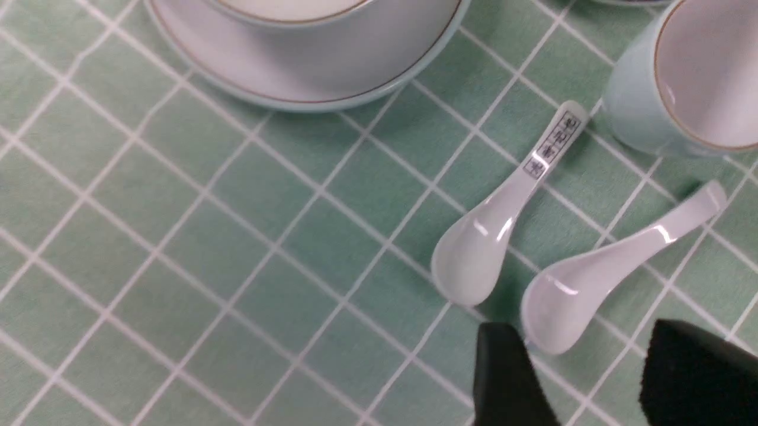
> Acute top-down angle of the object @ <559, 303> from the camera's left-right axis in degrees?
40
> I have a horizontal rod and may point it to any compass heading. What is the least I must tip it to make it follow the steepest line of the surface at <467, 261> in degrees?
20
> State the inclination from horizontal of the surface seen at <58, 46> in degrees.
0
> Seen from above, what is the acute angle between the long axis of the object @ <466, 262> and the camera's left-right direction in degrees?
48
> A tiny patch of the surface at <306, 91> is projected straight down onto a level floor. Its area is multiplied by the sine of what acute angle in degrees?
75
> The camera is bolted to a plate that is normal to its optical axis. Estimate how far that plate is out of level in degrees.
5
